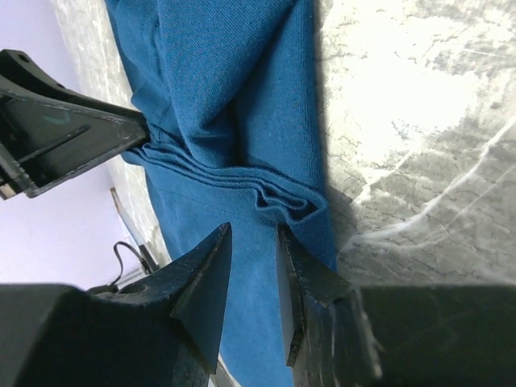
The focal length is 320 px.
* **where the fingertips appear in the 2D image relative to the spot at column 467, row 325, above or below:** Above.
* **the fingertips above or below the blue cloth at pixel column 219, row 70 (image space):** Below.
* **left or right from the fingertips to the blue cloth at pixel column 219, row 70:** Left.
